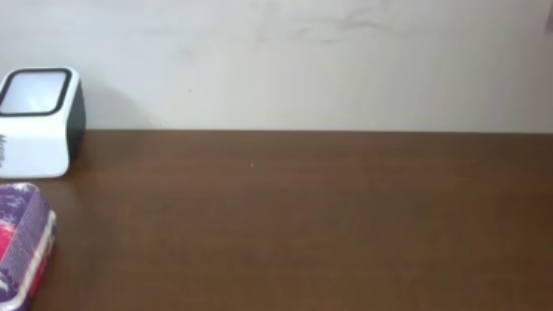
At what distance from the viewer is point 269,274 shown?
0.373 metres

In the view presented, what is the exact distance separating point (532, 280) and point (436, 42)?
0.312 meters

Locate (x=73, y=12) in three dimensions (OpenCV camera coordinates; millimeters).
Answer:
(-241, -169, 560)

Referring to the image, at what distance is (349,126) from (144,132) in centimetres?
26.7

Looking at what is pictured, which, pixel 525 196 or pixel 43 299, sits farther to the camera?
pixel 525 196

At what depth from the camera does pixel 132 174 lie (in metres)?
0.518

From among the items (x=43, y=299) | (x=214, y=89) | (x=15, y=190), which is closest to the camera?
(x=43, y=299)

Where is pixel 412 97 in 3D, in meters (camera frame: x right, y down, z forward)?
(0.168, -0.072, 0.622)

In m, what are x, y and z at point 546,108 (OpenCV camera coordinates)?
(0.337, -0.057, 0.636)

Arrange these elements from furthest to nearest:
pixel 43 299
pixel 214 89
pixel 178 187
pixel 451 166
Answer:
pixel 214 89
pixel 451 166
pixel 178 187
pixel 43 299

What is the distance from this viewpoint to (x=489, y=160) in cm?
57.0

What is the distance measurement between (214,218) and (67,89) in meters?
0.233

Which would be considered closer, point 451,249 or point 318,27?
point 451,249

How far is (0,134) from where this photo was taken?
1.554ft

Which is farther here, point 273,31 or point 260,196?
point 273,31

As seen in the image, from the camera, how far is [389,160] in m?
0.562

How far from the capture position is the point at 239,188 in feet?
1.622

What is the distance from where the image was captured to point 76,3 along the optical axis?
556mm

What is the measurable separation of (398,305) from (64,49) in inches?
18.97

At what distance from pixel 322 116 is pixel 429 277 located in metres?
0.297

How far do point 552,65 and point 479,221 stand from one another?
27.0 cm

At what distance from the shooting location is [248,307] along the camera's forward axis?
0.340m

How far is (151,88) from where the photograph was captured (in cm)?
60.5
